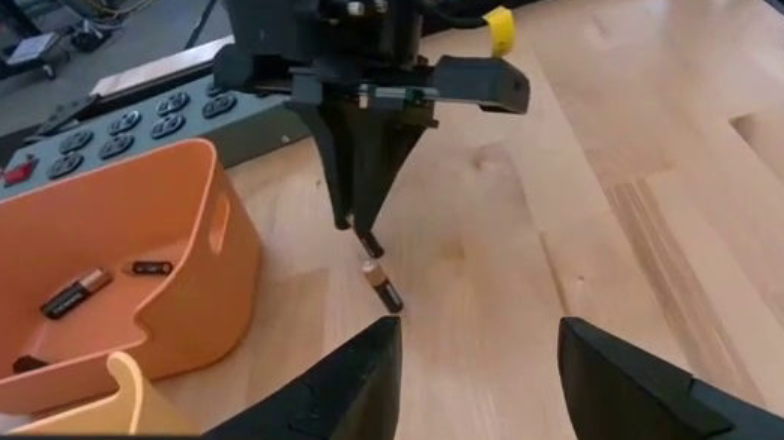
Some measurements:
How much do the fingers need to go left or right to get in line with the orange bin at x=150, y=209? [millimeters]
226 left

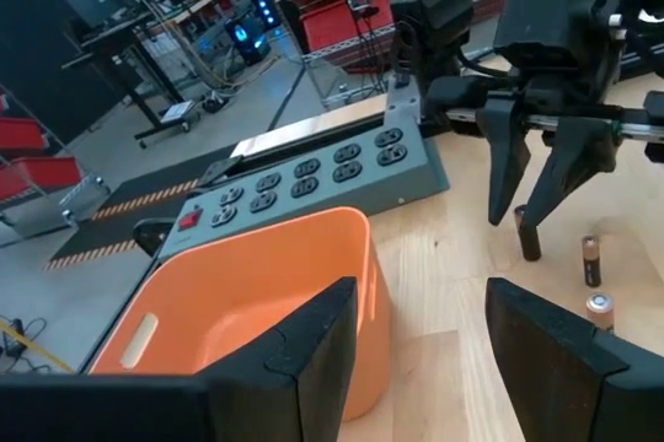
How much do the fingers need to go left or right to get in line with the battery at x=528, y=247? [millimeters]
90 right

